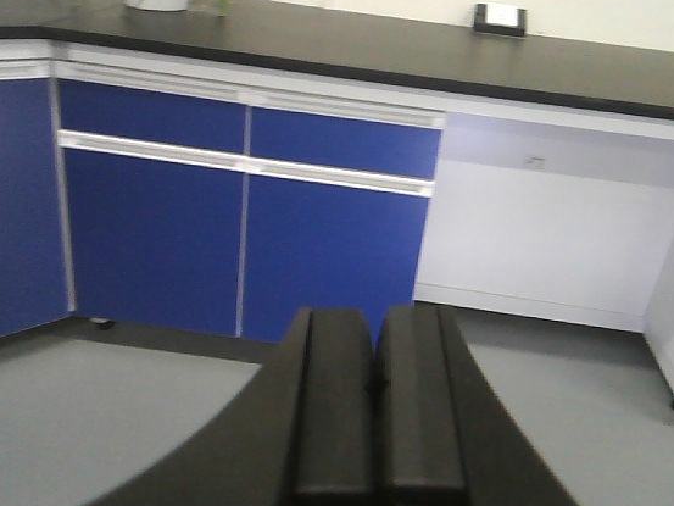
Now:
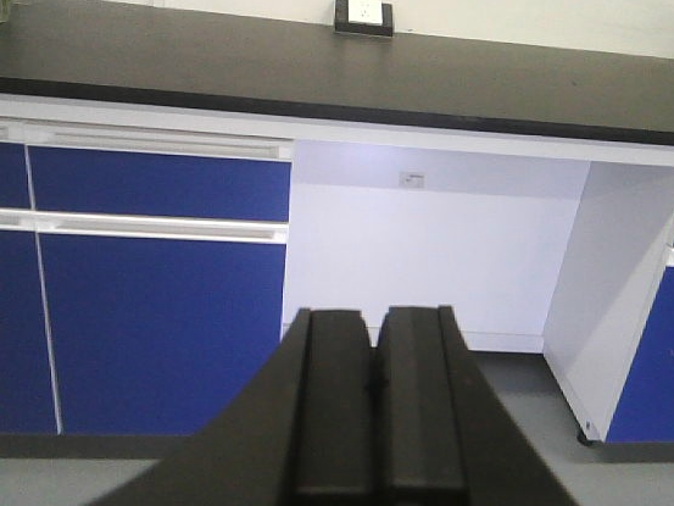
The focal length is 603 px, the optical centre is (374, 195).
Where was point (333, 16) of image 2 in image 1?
[473, 19]
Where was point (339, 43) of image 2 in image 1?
[479, 40]
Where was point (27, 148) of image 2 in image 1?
[249, 108]
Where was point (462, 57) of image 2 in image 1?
[587, 56]
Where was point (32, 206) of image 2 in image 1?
[246, 153]
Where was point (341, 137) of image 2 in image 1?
[485, 111]
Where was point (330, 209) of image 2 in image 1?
[459, 182]
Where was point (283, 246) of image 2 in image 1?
[427, 199]
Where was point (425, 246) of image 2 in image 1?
[541, 223]
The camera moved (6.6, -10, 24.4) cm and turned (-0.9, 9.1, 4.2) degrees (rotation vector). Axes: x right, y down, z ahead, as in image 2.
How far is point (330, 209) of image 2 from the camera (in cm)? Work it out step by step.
Same point in image 1: (459, 182)
Lens distortion: small
Without the rotation = (459, 182) rotated by (0.9, -9.1, -4.2) degrees = (361, 170)
Parallax in y = 170 - 209 = -39 px
Pixels from centre = 170 - 195 = -25 px
Depth = (focal length × move down - pixels from centre × move ahead) / parallax = (603 × (-10) - (-25) × 24.4) / (-39) = (-6030 - (-610)) / (-39) = -5420 / (-39) = 139.0 cm
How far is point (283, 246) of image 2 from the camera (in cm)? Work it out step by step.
Same point in image 1: (427, 199)
Lens distortion: small
Without the rotation = (427, 199) rotated by (0.9, -9.1, -4.2) degrees = (331, 189)
Parallax in y = 189 - 246 = -57 px
Pixels from centre = 189 - 195 = -6 px
Depth = (focal length × move down - pixels from centre × move ahead) / parallax = (603 × (-10) - (-6) × 24.4) / (-57) = (-6030 - (-146.4)) / (-57) = -5883.6 / (-57) = 103.2 cm
